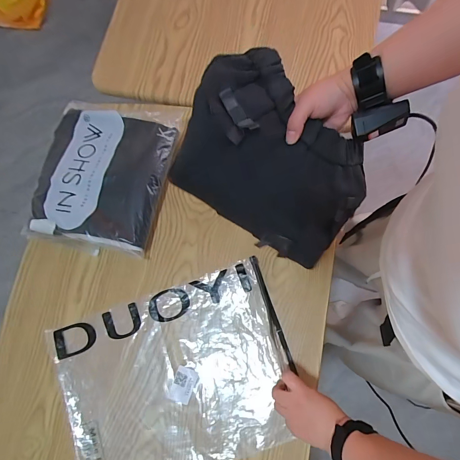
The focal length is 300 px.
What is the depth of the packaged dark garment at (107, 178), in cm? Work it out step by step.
Edges: (131, 103), (89, 246)
Physical size ≈ 28.8 cm
Size in pixels = sqrt((131 - 89)^2 + (246 - 103)^2) = 149 px
Distance from the camera = focal length * physical size / size in pixels = 300 * 28.8 / 149 = 58.0 cm
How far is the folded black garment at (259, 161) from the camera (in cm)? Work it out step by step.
Edges: (195, 91), (359, 205)
Physical size ≈ 27.2 cm
Size in pixels = sqrt((359 - 195)^2 + (205 - 91)^2) = 200 px
Distance from the camera = focal length * physical size / size in pixels = 300 * 27.2 / 200 = 40.8 cm
